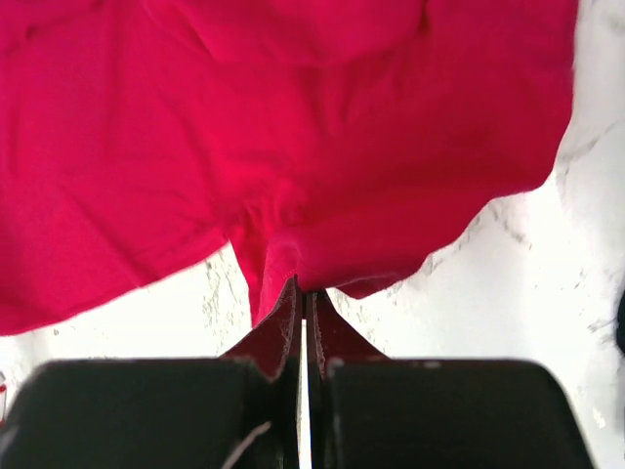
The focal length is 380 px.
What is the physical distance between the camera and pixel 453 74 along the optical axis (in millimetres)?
182

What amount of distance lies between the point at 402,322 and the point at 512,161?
109mm

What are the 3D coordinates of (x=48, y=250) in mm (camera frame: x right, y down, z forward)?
(-253, 15, 365)

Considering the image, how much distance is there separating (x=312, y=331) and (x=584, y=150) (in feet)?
0.511

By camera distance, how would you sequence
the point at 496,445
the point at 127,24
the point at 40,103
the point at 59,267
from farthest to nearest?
1. the point at 59,267
2. the point at 40,103
3. the point at 127,24
4. the point at 496,445

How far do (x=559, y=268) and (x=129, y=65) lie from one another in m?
0.288

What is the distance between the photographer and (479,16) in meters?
0.170

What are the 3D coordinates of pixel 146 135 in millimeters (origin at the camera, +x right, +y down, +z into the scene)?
(-117, -72, 272)

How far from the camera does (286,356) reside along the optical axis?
7.8cm

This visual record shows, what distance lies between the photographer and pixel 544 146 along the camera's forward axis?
0.172 meters

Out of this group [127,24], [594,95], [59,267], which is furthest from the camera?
[59,267]

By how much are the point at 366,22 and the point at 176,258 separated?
209 mm

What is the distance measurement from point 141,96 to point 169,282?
14.2cm

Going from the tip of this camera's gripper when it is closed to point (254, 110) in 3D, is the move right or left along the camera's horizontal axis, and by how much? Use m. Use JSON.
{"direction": "left", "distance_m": 0.032}

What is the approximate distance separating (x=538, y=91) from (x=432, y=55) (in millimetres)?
51

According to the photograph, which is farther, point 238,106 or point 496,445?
point 238,106

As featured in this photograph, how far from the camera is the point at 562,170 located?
17.5 centimetres

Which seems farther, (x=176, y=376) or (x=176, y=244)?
(x=176, y=244)

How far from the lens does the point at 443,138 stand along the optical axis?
19.2 cm

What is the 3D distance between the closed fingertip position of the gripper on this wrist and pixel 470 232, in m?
0.102

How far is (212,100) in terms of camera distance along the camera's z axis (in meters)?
0.240

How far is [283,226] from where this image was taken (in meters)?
0.239

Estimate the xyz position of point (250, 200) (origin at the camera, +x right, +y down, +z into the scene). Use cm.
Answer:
(-4.0, -2.3, 25.2)

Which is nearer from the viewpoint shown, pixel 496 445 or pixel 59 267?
pixel 496 445

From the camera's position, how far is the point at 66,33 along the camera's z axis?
0.894 ft

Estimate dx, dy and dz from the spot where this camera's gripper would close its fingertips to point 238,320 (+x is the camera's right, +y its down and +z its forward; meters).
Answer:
(-0.052, 0.044, 0.139)

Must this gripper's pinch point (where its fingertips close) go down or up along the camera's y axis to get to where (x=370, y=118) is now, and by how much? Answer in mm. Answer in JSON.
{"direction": "up", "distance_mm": 84}
